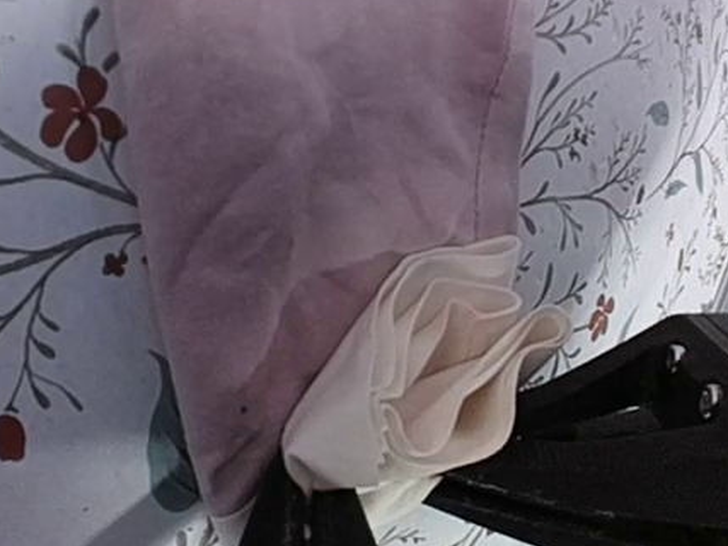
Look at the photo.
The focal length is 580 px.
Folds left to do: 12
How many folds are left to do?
12 folds
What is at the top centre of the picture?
a purplish-pink cloth
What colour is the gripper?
black
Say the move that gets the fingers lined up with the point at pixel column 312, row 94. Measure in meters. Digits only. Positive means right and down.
(0.000, -0.059)
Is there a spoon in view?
no
